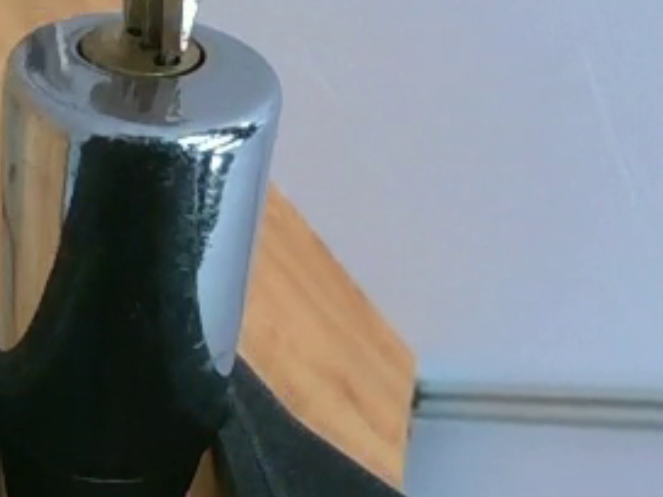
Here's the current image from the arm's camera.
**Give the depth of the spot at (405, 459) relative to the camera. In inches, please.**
43.9

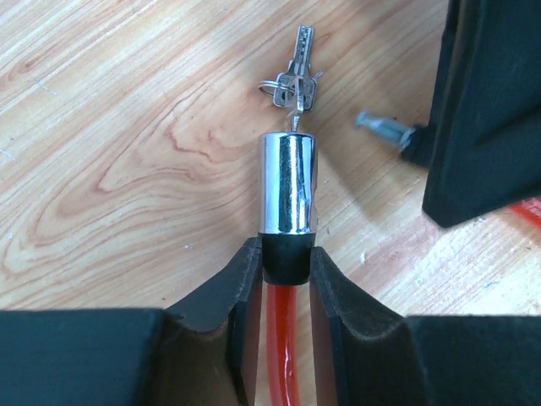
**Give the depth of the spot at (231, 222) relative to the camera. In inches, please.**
6.6

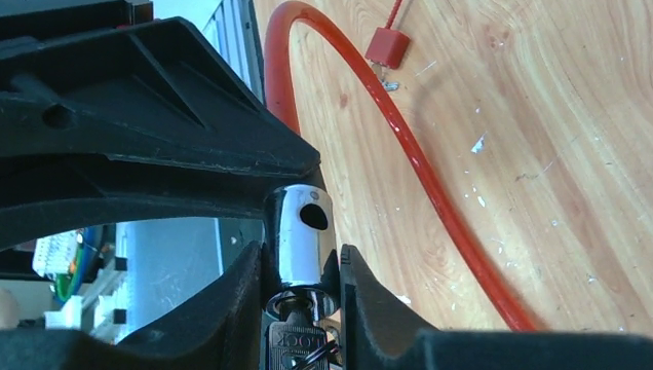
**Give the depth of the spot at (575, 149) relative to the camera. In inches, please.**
10.9

